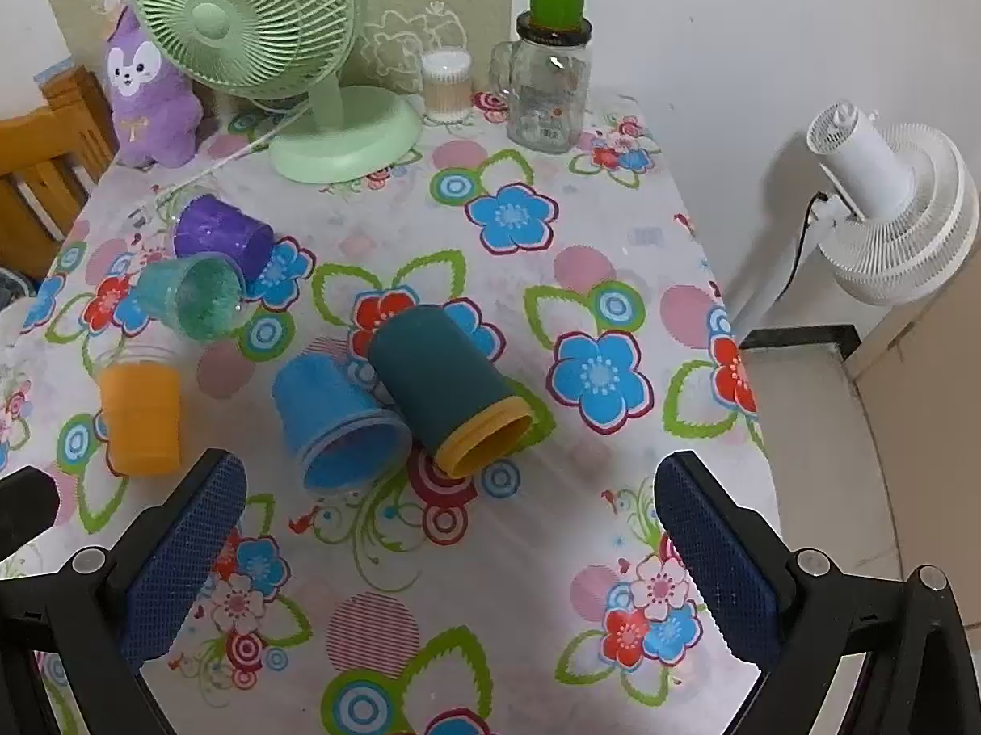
Would it be wrong to deny that the purple plush toy is to the right of the blue cup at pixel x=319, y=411, from the camera's perspective?
(1) no
(2) yes

1

If this photo were rotated a quarter turn clockwise, which part would the blue cup end up in, top or bottom?
(1) top
(2) bottom

1

Scanning upward from the bottom edge of the image, which of the purple plush toy or the blue cup do you hit first?
(1) the blue cup
(2) the purple plush toy

1

Under the rule 'ignore the purple plush toy unless it is the nearer of it and the blue cup to the lens', is the purple plush toy ignored?
(1) no
(2) yes

2

For someone behind the camera facing the same way, is the purple plush toy on their right-hand side?
(1) no
(2) yes

1

Treating the picture as a map oriented with north at the top, which is further south: the purple plush toy or the blue cup?
(1) the purple plush toy
(2) the blue cup

2

